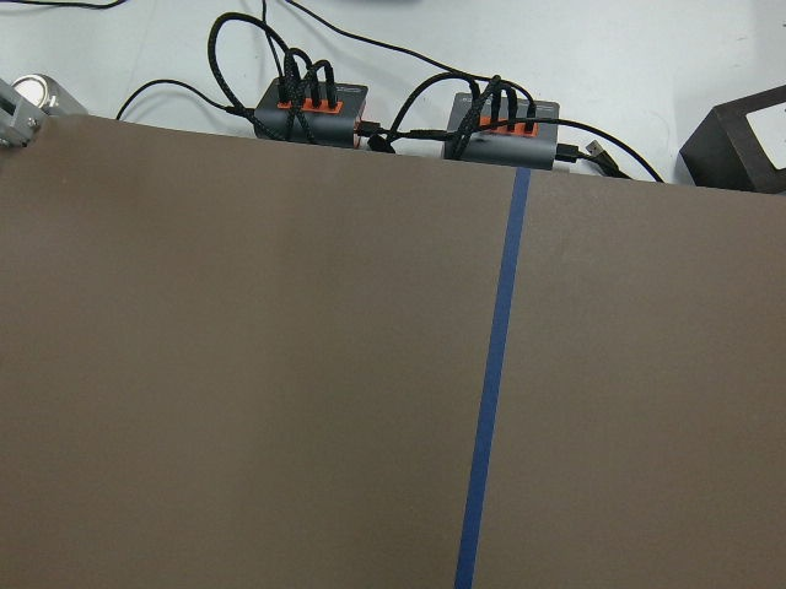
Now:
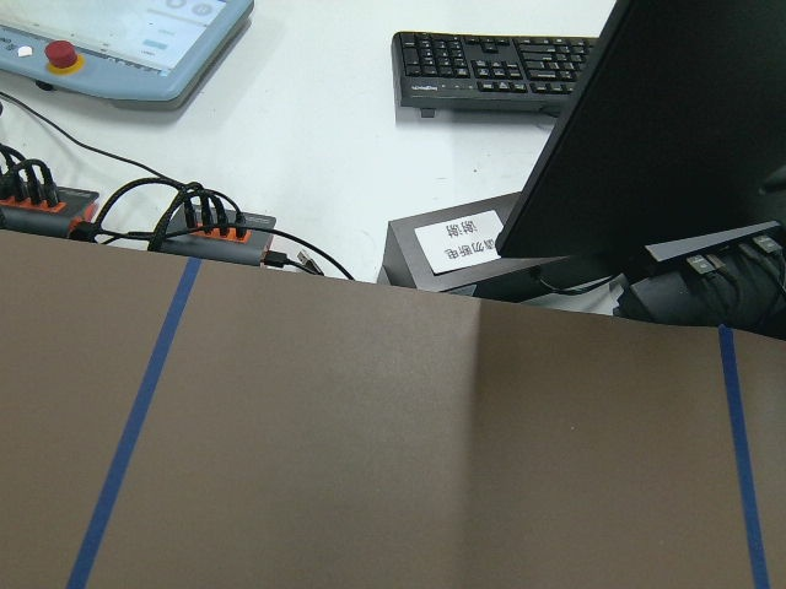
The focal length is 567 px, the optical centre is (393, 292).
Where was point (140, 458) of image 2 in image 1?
[506, 380]
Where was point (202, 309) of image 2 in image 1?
[537, 228]
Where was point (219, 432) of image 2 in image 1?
[577, 357]
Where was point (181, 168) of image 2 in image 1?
[440, 48]
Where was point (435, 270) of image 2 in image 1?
[776, 165]
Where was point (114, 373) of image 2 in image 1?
[465, 296]
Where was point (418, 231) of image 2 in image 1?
[750, 116]
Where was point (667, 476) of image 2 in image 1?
out of view
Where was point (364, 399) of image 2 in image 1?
[723, 325]
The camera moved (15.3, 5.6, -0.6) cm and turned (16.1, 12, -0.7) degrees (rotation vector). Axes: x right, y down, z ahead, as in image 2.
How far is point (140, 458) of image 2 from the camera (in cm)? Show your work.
Match in image 1: (506, 380)
Lens distortion: small
Corrected for the turn = (506, 380) rotated by (-16.1, -12, 0.7) degrees = (387, 553)
Disparity in x = 387 − 140 = 247 px
Pixels from centre = 387 − 393 = -6 px
Depth = (focal length × move right − pixels from centre × move ahead) / disparity = (567 × 15.3 − (-6) × (-0.6)) / 247 = (8675.1 − 3.6) / 247 = 8671.5 / 247 = 35.1 cm
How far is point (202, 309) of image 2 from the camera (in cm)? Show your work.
Match in image 1: (537, 228)
Lens distortion: small
Corrected for the turn = (537, 228) rotated by (-16.1, -12, 0.7) degrees = (415, 390)
Disparity in x = 415 − 202 = 213 px
Pixels from centre = 415 − 393 = 22 px
Depth = (focal length × move right − pixels from centre × move ahead) / disparity = (567 × 15.3 − 22 × (-0.6)) / 213 = (8675.1 − (-13.2)) / 213 = 8688.3 / 213 = 40.8 cm
